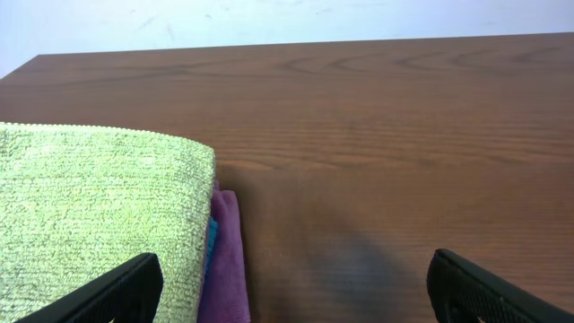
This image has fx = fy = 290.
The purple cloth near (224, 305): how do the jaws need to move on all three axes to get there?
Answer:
Left 44 mm, then down 104 mm, then forward 65 mm
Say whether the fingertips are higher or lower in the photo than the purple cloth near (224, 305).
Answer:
Higher
